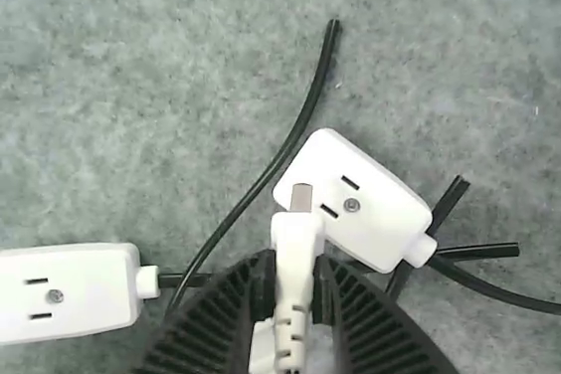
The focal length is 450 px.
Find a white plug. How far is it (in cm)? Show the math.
Position in the image: (76, 288)
Edge pixels: (73, 245), (81, 335)
Span in pixels = sqrt((81 - 73)^2 + (335 - 245)^2) = 90 px
Actual span ≈ 3.1 cm
Depth = focal length * actual span / span in pixels = 450 * 3.1 / 90 = 15.5 cm
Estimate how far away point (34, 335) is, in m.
0.149
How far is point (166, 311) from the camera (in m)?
0.166
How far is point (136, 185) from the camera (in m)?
0.168
